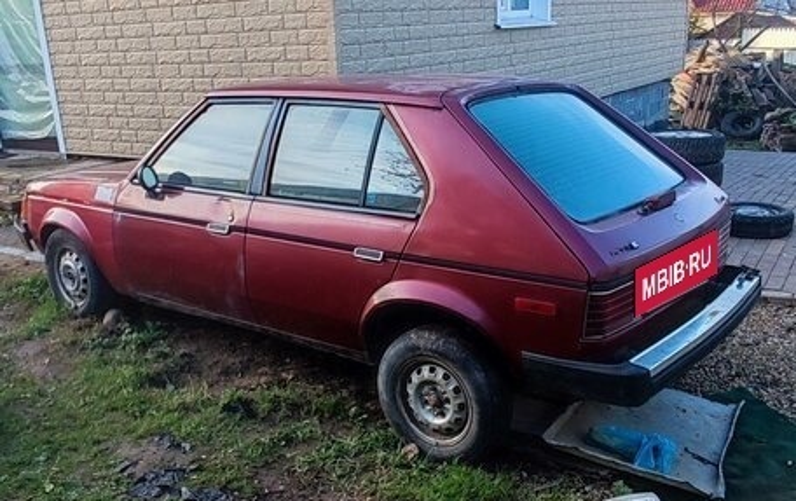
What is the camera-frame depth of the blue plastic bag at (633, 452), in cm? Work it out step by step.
Edge pixels: (587, 436), (677, 457)
True span across the view ≈ 37.0 cm
Span in the image = √((677 - 587)² + (457 - 436)²) = 92 px
Focal length ≈ 820 px
Depth = focal length · true span / span in the image = 820 · 37.0 / 92 = 329.8 cm
